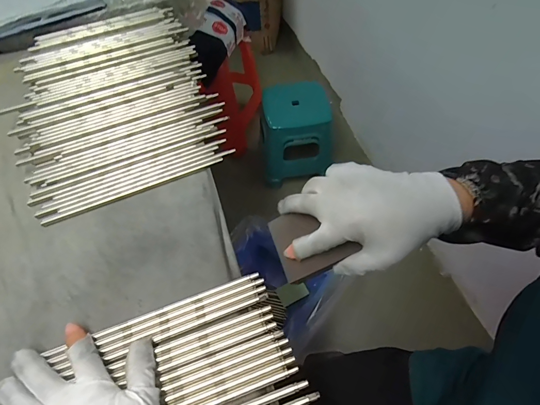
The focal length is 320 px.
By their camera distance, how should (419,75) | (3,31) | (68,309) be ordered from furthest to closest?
1. (419,75)
2. (3,31)
3. (68,309)

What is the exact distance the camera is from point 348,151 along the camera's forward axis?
1.349 meters

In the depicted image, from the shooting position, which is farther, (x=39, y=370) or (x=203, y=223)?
(x=203, y=223)

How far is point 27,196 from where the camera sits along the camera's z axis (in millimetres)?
401

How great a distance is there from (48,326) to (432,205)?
373 millimetres

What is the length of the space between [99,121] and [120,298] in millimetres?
256

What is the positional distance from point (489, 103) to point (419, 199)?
3.450ft

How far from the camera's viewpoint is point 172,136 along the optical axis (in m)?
0.438

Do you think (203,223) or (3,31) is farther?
(3,31)

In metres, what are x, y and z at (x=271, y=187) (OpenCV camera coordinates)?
(0.006, -0.065, 1.358)

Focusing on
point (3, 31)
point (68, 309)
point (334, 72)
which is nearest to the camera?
point (68, 309)

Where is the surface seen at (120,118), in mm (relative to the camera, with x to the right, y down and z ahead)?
(-210, -117, 442)

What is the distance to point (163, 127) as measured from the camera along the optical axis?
1.454ft

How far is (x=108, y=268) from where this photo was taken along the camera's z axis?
1.121 feet

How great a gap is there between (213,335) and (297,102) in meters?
1.022

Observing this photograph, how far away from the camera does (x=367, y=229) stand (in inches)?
10.36

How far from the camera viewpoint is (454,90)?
1.038 metres

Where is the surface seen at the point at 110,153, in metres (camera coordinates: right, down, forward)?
(-0.213, -0.066, 0.422)

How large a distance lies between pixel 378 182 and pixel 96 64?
1.531 feet

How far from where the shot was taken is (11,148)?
0.444 meters

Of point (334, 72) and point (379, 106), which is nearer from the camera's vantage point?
point (379, 106)

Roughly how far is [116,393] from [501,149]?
1505 millimetres

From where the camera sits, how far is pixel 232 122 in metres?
1.365
